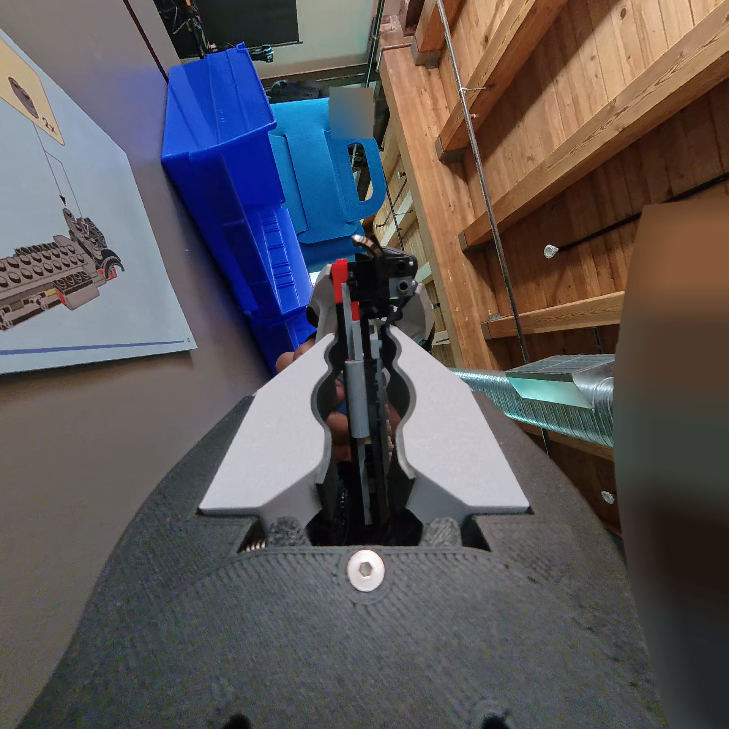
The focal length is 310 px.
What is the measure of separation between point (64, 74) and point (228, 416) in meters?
0.20

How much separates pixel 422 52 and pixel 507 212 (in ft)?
8.33

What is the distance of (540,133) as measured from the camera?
2.86m

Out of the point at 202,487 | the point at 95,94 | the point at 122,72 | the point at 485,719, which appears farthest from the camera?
the point at 122,72

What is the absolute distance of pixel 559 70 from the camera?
2.52 m

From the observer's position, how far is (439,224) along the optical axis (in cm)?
406.4

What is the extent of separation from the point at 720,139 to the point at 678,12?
0.79m

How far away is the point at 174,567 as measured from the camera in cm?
5.4

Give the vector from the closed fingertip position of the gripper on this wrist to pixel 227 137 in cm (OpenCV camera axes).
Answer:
(-11.6, -17.5, 10.6)

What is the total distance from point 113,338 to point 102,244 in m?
0.05

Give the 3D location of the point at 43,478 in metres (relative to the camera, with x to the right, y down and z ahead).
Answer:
(-0.086, 0.031, 0.082)

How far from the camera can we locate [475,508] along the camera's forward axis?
6.4 cm

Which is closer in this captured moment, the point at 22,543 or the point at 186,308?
the point at 22,543

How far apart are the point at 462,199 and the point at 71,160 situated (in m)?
4.73

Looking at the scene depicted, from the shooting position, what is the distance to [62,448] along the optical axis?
3.56 inches

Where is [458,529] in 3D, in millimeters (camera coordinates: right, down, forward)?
(19, 34, 62)

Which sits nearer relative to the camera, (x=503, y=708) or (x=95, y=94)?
(x=503, y=708)

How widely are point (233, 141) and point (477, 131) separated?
178.63 inches

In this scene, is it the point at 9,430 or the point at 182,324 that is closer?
the point at 9,430

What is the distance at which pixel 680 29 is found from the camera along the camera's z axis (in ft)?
5.87

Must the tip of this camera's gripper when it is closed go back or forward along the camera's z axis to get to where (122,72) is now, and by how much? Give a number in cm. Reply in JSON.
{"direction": "forward", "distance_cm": 7.6}

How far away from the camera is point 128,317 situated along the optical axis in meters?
0.14

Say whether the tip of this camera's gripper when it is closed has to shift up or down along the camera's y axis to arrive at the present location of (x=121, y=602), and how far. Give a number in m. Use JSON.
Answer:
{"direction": "down", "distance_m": 0.055}

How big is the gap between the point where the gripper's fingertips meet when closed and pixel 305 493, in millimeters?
96

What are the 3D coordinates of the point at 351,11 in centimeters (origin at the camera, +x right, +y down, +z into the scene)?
(-15.1, -419.0, 362.8)

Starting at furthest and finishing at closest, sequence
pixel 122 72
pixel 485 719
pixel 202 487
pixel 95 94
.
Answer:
pixel 122 72 → pixel 95 94 → pixel 202 487 → pixel 485 719

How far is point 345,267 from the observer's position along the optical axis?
120mm
